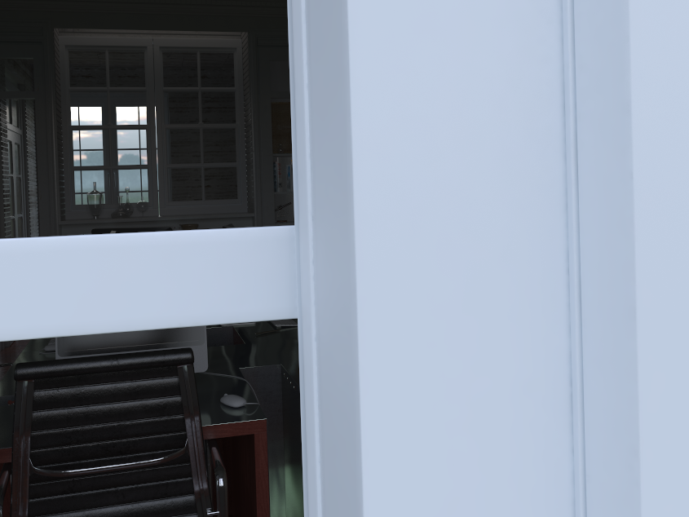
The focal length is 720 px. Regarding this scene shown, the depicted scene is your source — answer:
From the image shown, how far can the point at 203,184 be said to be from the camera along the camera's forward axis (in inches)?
235

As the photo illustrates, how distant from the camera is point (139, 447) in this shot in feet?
6.15

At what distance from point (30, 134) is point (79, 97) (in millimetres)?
3091

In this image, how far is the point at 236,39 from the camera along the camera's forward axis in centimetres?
593

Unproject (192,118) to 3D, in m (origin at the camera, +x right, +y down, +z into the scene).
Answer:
(-1.27, -1.17, 5.92)

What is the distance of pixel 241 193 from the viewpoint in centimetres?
606

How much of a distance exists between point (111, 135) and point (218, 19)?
1.28m

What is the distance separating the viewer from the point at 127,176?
582 cm

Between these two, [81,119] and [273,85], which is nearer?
[81,119]

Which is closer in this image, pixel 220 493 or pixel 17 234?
pixel 220 493

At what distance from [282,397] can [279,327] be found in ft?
2.44

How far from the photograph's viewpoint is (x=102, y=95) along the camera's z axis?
5.70 m

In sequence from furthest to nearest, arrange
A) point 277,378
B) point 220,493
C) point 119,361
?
1. point 277,378
2. point 220,493
3. point 119,361

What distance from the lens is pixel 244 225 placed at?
19.5 feet

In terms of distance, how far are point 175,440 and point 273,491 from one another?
1066mm

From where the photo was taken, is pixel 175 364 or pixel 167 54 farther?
pixel 167 54

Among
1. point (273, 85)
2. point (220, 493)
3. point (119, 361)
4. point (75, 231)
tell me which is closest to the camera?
point (119, 361)

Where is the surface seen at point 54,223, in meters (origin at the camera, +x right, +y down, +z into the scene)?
(-2.18, -0.26, 5.35)

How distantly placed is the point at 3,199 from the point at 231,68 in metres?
2.54

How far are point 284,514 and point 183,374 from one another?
127 centimetres

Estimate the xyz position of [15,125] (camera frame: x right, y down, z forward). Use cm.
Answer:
(-360, -145, 768)

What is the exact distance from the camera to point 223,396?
7.71 ft

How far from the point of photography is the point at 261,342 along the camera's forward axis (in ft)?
10.6
